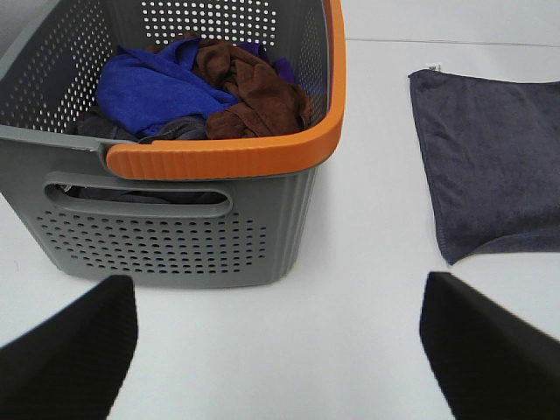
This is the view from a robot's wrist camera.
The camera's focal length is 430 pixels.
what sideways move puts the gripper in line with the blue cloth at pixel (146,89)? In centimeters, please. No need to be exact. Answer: 14 centimeters left or so.
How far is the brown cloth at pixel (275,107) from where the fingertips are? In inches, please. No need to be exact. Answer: About 14 inches.
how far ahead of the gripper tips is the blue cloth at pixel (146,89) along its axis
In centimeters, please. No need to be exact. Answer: 38 centimeters more.
